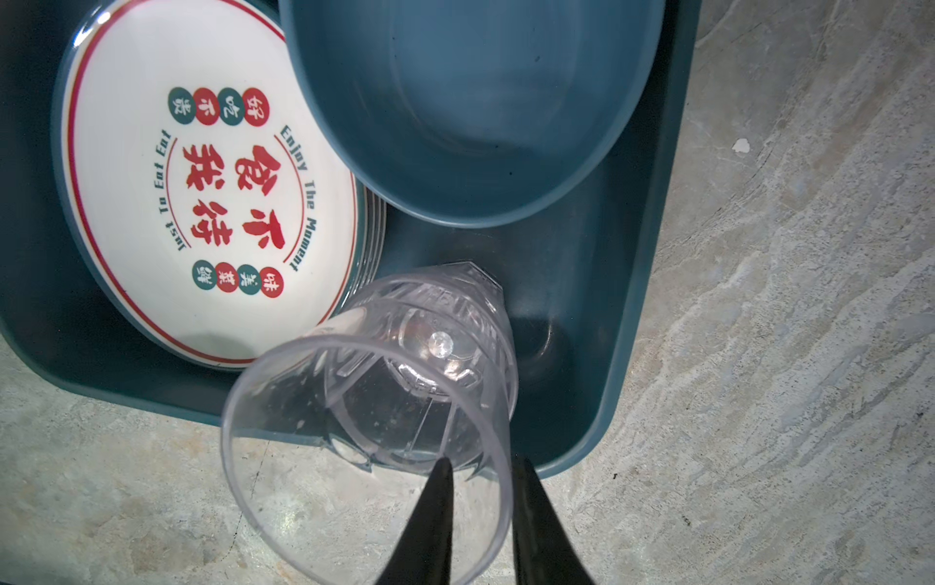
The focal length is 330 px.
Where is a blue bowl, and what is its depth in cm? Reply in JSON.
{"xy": [472, 102], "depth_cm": 14.1}
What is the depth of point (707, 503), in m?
0.232
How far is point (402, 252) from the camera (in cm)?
22.0
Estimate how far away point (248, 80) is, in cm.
18.1
